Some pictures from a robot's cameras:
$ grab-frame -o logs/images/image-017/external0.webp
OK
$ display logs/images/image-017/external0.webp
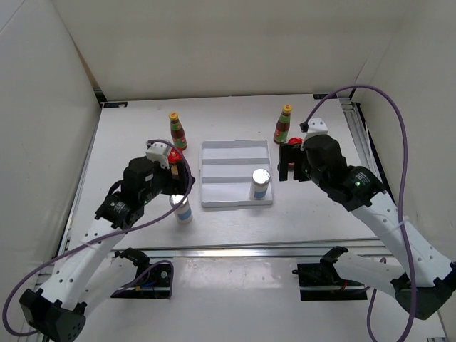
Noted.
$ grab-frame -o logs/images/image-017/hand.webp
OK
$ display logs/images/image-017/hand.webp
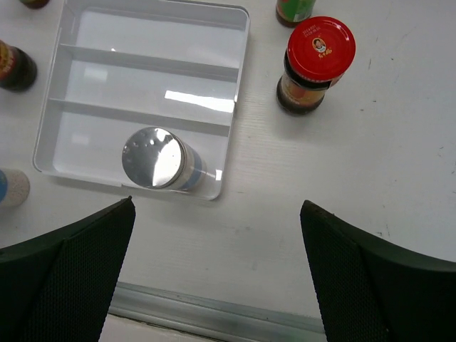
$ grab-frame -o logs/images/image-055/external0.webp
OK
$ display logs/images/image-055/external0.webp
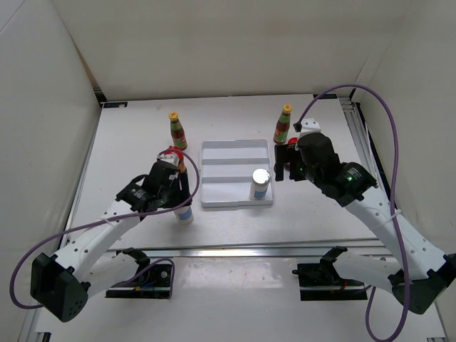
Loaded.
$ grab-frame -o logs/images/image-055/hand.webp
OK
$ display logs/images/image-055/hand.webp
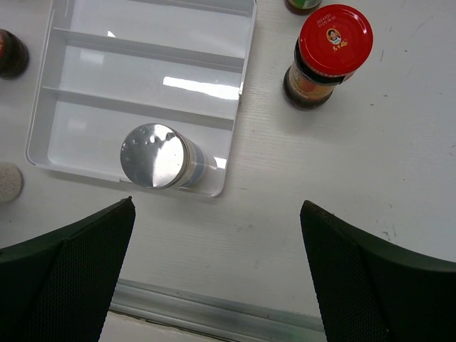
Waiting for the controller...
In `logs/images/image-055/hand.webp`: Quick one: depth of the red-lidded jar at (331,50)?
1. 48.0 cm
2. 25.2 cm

2. 25.2 cm

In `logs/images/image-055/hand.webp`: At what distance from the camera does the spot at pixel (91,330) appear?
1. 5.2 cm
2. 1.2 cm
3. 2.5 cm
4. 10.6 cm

4. 10.6 cm

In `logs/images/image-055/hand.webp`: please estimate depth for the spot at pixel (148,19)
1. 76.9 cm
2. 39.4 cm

2. 39.4 cm

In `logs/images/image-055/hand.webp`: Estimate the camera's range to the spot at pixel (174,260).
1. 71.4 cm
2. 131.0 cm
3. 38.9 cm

3. 38.9 cm

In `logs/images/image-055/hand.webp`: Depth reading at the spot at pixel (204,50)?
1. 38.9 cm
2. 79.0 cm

1. 38.9 cm

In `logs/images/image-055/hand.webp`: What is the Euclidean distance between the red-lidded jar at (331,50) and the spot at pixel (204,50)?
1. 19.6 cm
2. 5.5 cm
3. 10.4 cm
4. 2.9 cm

1. 19.6 cm

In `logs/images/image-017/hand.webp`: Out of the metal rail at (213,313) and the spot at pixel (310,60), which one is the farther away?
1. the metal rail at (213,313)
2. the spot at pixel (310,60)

1. the metal rail at (213,313)

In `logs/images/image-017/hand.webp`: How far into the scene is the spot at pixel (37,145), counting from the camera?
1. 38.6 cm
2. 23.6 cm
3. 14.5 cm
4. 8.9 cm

1. 38.6 cm

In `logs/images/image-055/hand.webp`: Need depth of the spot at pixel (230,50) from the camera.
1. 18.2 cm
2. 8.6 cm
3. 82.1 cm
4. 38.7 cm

4. 38.7 cm

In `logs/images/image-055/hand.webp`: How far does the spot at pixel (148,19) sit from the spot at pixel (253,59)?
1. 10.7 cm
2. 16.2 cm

2. 16.2 cm

